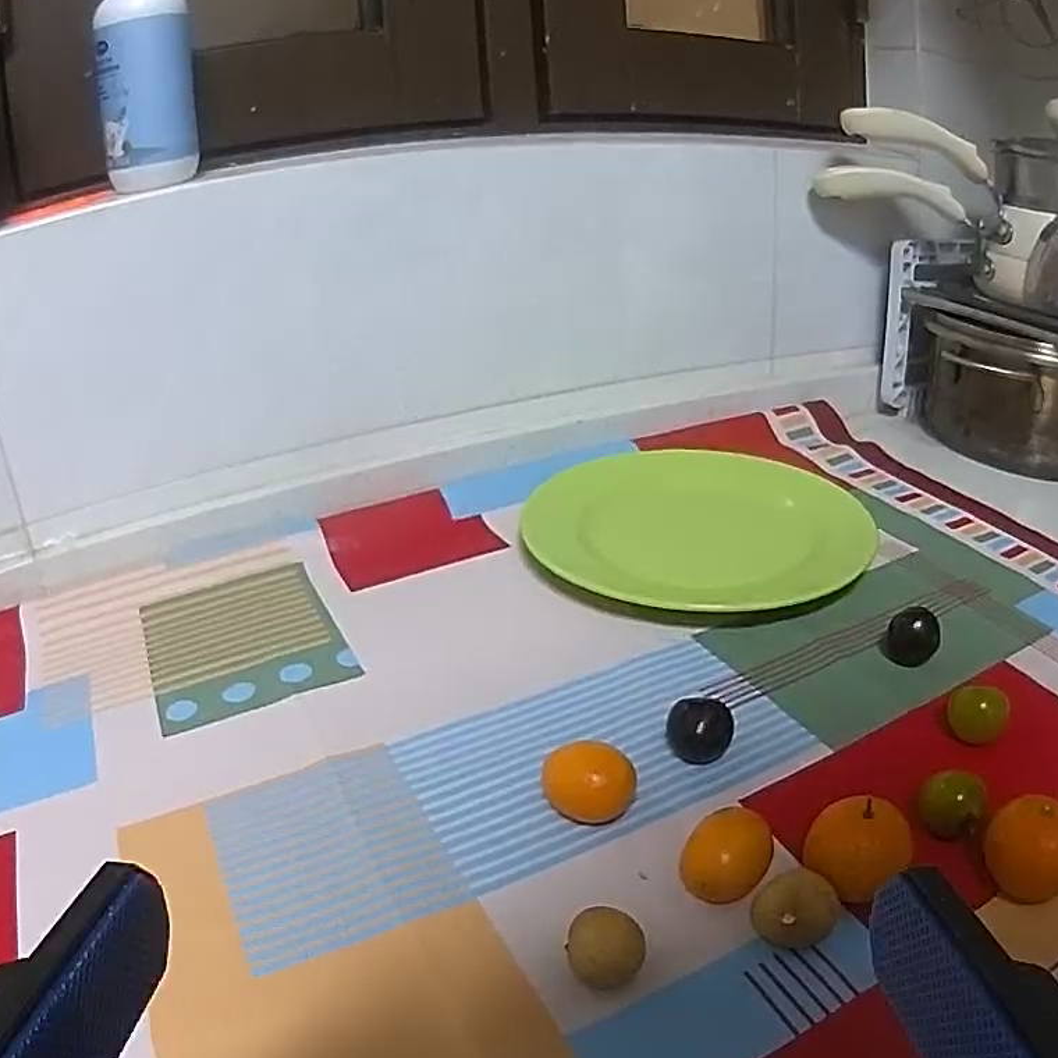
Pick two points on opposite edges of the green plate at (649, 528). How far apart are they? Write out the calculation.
Real span ~ 21.6 cm
Opposite edges: (521, 524), (877, 539)
Span in the image = sqrt((877 - 521)**2 + (539 - 524)**2) = 356 px
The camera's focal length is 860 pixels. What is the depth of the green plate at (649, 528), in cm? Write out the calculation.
Distance = focal length * real span / span in the image = 860 * 21.6 / 356 = 52.2 cm
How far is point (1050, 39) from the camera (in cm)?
50.6
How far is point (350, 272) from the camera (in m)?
0.50
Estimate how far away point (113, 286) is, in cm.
43.5
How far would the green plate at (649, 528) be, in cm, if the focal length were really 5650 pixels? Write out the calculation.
Distance = focal length * real span / span in the image = 5650 * 21.6 / 356 = 342.8 cm
